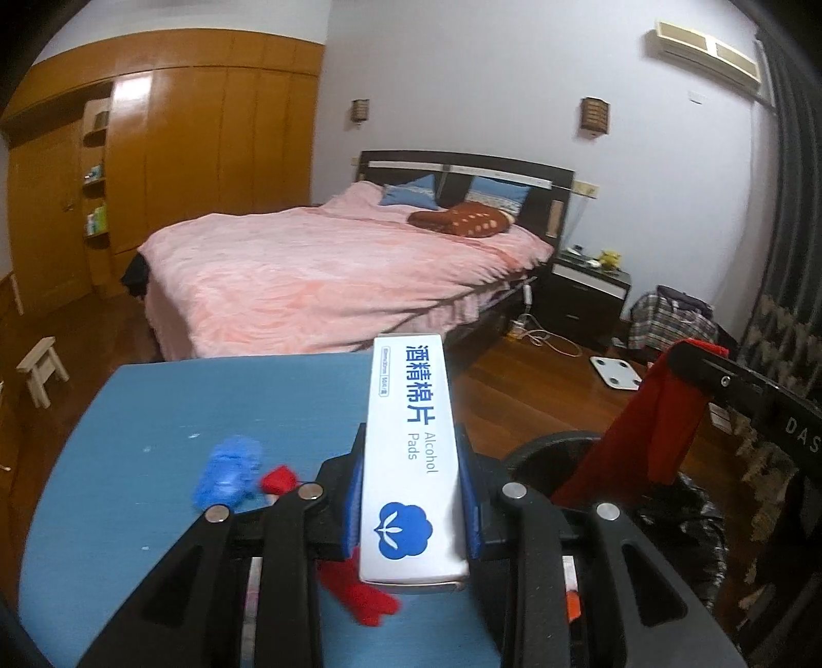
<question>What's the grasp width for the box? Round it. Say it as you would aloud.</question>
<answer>Three centimetres</answer>
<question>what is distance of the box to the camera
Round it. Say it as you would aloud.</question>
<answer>Ten centimetres</answer>
